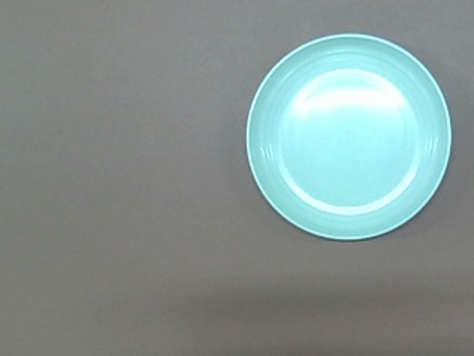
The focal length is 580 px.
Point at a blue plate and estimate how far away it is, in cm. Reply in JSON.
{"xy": [350, 126], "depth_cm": 57.4}
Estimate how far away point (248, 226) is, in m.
0.598
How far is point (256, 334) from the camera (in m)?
0.611
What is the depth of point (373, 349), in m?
0.606
